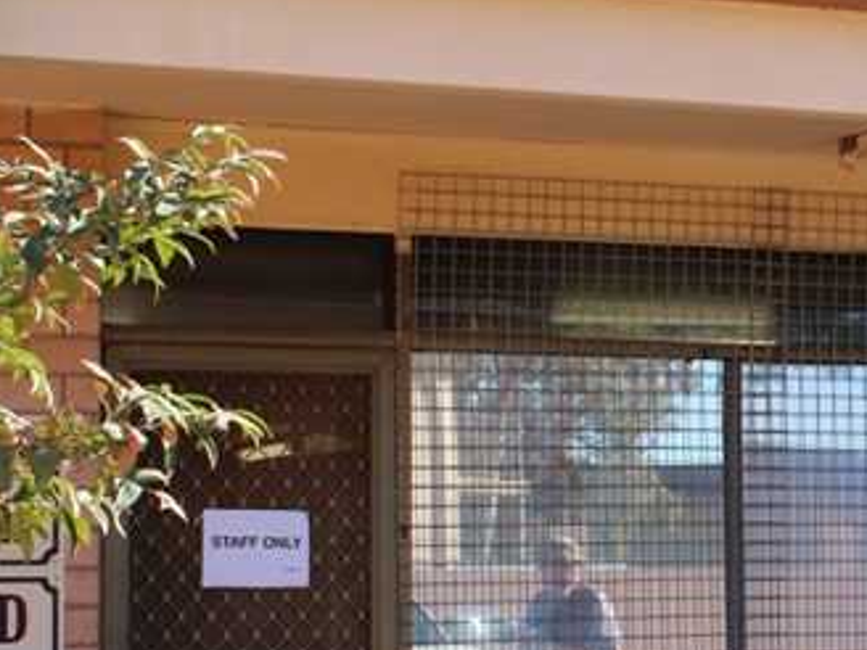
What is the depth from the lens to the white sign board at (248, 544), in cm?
713.7
